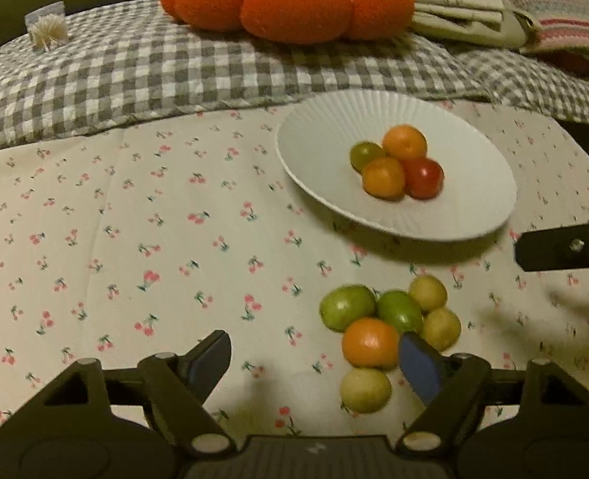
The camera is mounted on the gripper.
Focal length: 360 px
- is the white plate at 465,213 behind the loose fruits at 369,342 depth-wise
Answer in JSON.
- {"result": true}
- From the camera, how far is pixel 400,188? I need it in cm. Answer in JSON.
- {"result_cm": 28.1}
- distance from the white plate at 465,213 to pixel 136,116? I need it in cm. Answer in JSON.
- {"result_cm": 34.6}
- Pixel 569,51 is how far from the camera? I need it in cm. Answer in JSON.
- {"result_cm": 50.8}
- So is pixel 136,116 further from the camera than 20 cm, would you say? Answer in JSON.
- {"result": true}
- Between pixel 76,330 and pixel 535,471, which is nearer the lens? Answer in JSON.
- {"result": "pixel 535,471"}
